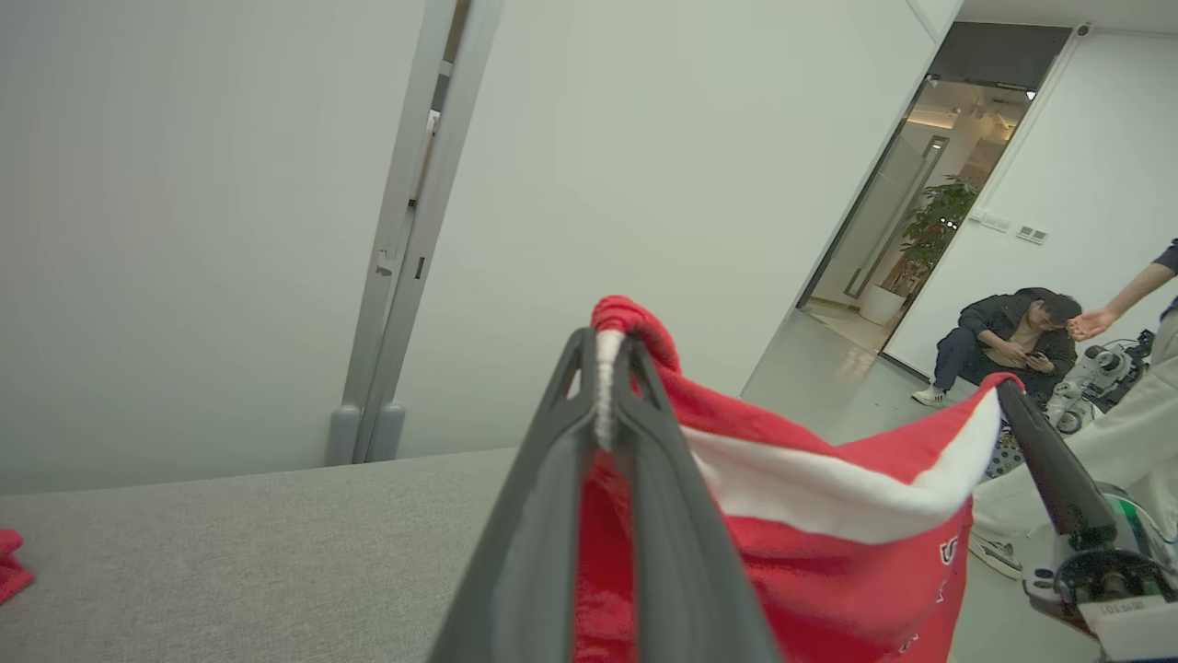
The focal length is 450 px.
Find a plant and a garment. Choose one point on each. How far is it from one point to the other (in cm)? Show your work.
Plant: at (934, 219), depth ≈ 371.1 cm
Garment: at (963, 362), depth ≈ 282.9 cm
Gap in the image plane ≈ 121.4 cm
Depth gap = 371.1 − 282.9 = 88.2 cm
Distance = √(gap in the image plane² + depth gap²) = √(121.4² + 88.2²) = 150.1 cm
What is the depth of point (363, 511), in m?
0.395
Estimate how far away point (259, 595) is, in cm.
29.9
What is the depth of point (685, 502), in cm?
6.1
